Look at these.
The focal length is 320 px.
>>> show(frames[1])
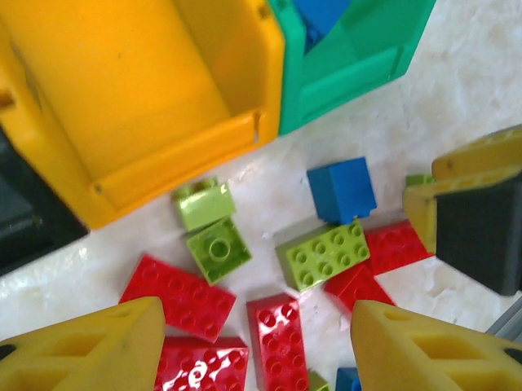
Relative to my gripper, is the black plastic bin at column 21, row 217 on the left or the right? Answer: left
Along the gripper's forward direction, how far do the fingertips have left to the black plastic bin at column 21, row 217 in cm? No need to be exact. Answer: 5
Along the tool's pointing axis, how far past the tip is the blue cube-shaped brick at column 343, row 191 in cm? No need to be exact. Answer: 13
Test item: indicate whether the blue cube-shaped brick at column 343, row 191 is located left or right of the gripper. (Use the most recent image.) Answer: right
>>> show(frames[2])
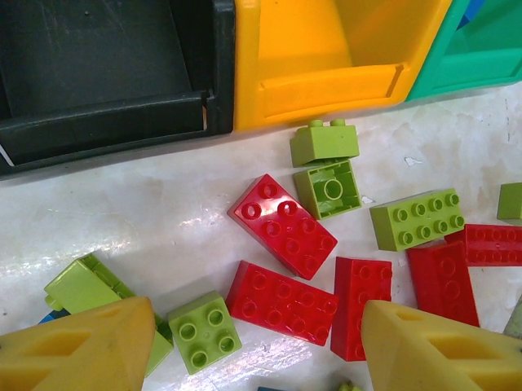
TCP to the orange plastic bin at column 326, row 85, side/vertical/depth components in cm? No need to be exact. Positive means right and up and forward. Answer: [4, 5, 12]
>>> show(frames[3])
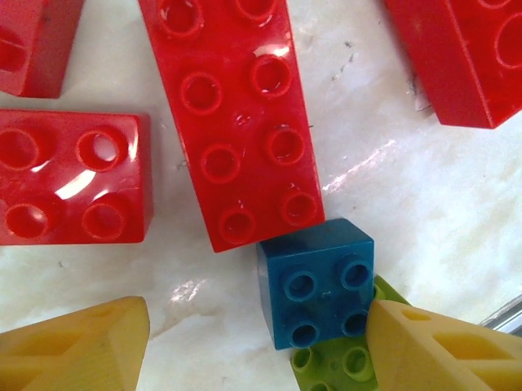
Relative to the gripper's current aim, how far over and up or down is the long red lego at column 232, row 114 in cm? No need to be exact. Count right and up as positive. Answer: [-1, 6]
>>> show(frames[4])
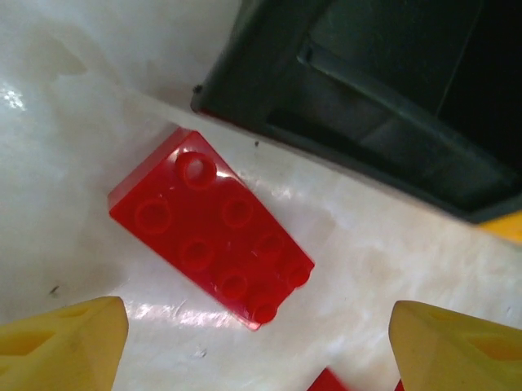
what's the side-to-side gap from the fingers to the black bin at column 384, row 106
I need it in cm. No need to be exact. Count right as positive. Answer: 3
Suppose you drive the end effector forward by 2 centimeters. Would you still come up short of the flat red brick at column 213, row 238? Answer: no
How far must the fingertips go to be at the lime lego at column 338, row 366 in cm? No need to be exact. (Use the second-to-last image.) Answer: 3
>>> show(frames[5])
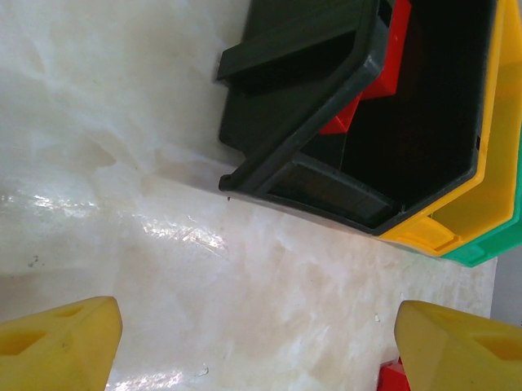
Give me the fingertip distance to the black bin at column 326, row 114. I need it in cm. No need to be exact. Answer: 6
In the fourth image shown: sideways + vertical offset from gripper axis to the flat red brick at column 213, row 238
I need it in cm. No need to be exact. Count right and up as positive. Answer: [-1, 2]
